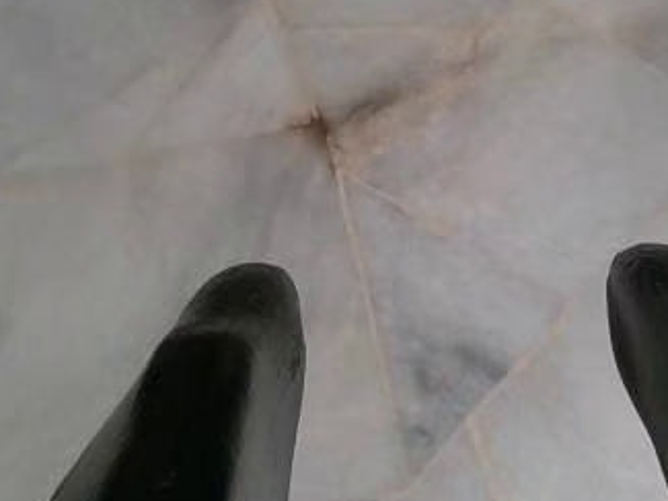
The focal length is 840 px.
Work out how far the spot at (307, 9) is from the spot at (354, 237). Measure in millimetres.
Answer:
225 millimetres
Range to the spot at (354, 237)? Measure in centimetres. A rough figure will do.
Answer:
72 centimetres
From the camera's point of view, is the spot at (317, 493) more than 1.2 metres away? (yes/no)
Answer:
no
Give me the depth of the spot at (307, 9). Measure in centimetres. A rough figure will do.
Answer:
77 centimetres
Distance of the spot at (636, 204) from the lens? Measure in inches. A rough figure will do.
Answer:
28 inches
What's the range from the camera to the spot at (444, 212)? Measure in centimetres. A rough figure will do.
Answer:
72 centimetres
